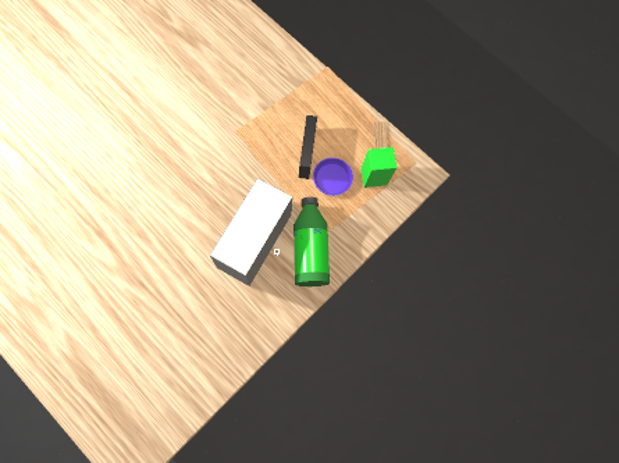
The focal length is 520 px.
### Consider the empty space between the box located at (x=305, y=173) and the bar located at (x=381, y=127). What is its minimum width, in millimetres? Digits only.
114

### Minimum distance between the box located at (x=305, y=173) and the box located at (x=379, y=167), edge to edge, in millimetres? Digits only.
94

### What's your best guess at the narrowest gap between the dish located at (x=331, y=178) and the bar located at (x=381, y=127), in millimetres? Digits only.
65

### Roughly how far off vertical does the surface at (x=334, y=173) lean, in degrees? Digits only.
89

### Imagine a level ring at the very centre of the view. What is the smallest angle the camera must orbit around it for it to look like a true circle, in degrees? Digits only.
16

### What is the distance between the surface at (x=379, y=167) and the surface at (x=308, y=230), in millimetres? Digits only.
162

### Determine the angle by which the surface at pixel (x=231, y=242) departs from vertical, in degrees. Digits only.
90

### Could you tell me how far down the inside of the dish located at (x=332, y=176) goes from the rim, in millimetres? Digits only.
11

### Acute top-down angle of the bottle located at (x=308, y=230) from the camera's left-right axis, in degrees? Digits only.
88

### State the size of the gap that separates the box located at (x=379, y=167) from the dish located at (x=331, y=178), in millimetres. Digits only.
19

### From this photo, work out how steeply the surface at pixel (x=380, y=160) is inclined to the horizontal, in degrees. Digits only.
0

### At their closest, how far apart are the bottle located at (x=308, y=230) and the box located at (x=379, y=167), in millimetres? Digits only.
94

